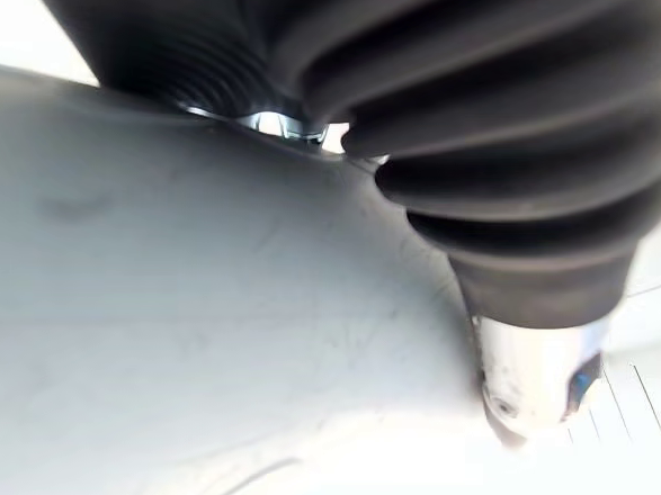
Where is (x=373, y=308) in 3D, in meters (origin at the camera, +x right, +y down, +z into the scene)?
(0.010, 0.014, 0.079)

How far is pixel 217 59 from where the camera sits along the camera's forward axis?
2.60 inches

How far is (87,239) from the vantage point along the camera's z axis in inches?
2.13

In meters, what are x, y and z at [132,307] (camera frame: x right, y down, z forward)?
(-0.031, 0.010, 0.054)

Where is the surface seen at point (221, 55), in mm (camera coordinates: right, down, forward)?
(-21, -36, 65)

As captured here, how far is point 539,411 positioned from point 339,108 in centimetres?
7.5

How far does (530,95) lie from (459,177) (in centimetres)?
1.3

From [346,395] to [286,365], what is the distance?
0.016 metres

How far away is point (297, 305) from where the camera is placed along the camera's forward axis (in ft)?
0.226

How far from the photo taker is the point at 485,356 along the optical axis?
7.3 cm

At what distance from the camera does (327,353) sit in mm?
70

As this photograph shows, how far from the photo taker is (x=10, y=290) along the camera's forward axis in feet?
0.155

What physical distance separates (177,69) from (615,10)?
0.070 m

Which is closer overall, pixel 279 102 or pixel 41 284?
pixel 41 284

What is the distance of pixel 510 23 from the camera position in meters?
0.032

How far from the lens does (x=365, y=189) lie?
89 millimetres

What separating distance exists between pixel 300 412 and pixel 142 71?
0.075 meters

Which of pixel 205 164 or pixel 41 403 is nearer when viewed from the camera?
pixel 41 403

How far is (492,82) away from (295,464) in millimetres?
68

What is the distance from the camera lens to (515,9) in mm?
31

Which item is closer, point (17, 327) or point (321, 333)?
point (17, 327)
